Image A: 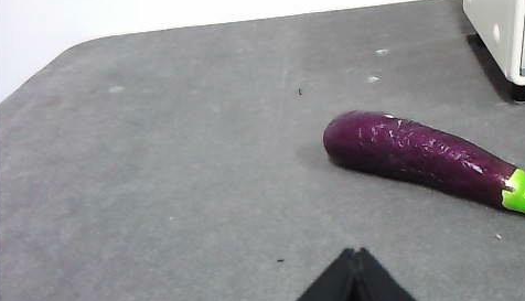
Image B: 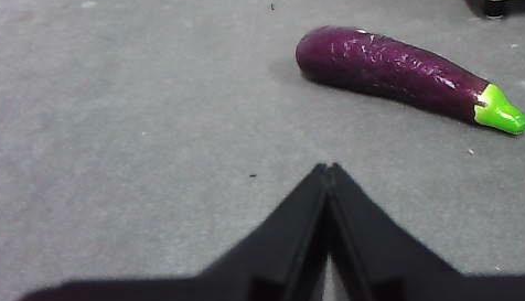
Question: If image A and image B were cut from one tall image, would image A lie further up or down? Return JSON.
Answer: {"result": "up"}

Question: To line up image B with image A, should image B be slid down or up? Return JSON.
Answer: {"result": "down"}

